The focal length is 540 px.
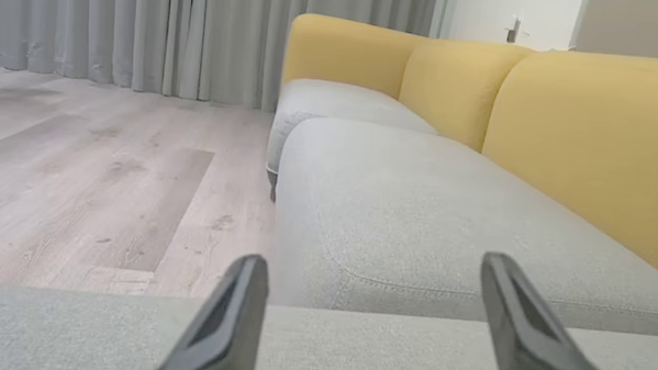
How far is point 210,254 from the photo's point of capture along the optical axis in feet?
4.48

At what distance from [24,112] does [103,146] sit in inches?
22.07

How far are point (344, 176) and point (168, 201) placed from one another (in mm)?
902

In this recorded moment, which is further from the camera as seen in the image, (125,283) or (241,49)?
(241,49)

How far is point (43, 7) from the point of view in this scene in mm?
3393

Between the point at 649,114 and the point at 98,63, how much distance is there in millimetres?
3315

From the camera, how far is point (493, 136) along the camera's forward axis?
1618 mm

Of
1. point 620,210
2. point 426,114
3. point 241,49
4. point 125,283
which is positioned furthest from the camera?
point 241,49

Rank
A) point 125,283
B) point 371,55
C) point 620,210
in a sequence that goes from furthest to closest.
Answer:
point 371,55, point 125,283, point 620,210

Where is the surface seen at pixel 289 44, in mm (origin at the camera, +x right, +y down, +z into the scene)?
(-199, -724, 2866)

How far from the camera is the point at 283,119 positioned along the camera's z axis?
180.4 centimetres

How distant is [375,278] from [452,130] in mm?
1367

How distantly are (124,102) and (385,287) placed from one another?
277.1 centimetres

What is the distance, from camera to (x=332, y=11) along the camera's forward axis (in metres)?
3.57

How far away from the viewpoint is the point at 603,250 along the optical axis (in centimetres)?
78.0

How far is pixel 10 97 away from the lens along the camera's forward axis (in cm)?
267.9

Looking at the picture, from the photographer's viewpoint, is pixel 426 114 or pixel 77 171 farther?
pixel 426 114

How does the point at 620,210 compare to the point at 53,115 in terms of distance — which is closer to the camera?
the point at 620,210

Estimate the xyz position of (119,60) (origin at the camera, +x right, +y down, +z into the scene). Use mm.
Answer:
(-1297, -766, 3499)

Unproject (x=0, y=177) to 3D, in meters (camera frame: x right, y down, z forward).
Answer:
(-0.963, -0.020, 1.644)

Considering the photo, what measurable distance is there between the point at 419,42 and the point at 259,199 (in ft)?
4.63

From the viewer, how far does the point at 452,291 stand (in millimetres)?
612

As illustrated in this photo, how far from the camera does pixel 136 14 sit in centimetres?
345.4
